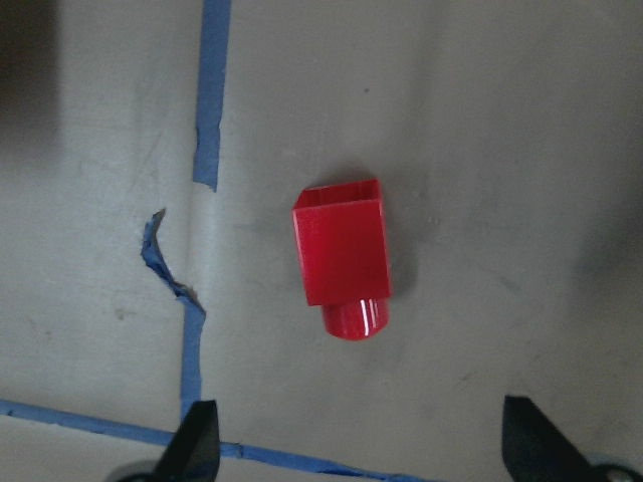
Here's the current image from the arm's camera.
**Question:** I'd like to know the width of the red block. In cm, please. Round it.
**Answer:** Somewhere near 3 centimetres.

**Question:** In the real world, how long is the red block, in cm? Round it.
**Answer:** around 6 centimetres

